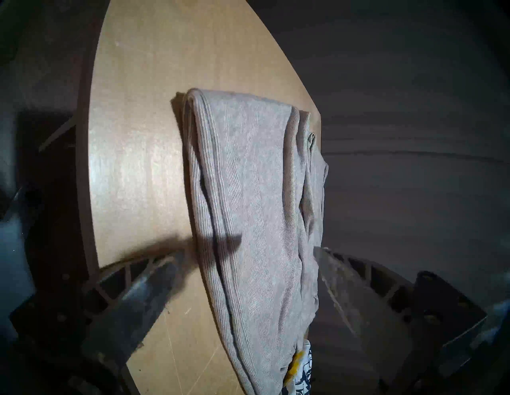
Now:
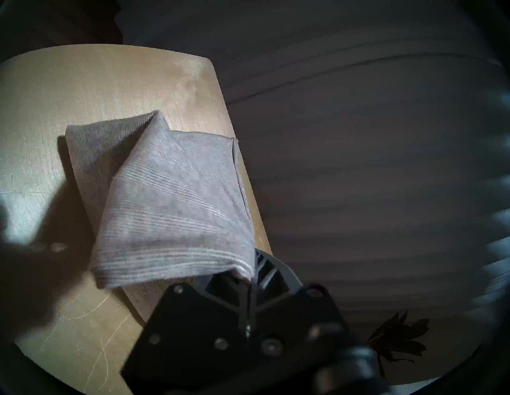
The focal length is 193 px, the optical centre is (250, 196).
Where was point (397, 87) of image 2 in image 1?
[439, 179]
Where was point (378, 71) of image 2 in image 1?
[427, 163]
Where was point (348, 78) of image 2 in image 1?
[401, 162]
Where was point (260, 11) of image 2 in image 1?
[344, 90]
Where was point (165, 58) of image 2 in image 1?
[311, 104]
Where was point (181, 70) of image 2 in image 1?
[314, 117]
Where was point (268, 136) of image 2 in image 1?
hidden
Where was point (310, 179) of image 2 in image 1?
[347, 240]
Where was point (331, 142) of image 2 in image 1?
[374, 212]
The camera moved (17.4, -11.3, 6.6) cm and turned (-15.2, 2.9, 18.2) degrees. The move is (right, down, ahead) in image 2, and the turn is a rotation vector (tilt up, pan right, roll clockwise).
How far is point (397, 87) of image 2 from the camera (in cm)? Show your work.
Match in image 1: (439, 179)
Lens distortion: too large to triangulate
Depth ≈ 69.1 cm
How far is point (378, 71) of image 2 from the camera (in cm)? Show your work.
Match in image 1: (427, 163)
Lens distortion: too large to triangulate
Depth ≈ 68.7 cm
